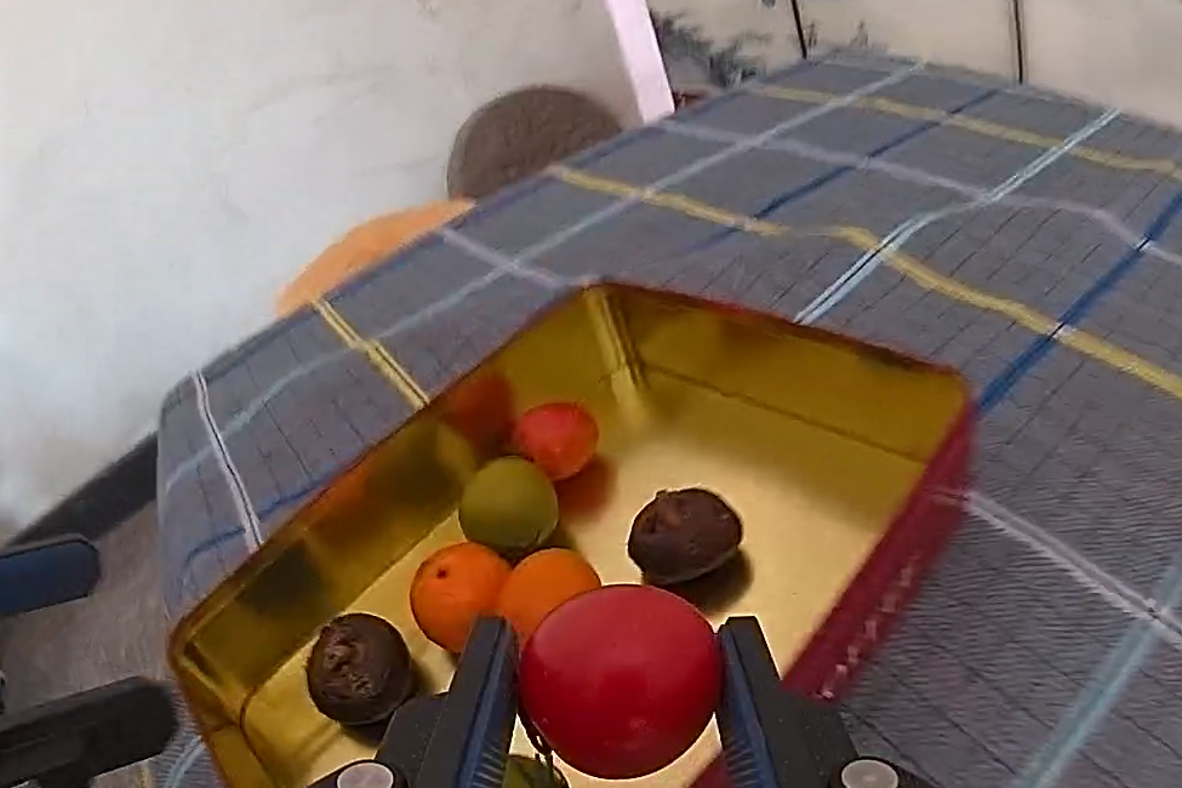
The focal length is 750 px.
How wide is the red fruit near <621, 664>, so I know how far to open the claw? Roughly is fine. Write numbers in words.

Three centimetres

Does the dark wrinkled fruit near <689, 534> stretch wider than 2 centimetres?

Yes

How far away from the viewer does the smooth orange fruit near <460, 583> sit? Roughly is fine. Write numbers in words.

Twenty-three centimetres

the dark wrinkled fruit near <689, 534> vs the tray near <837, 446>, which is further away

The tray

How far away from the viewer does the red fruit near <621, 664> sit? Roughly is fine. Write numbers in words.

Eleven centimetres

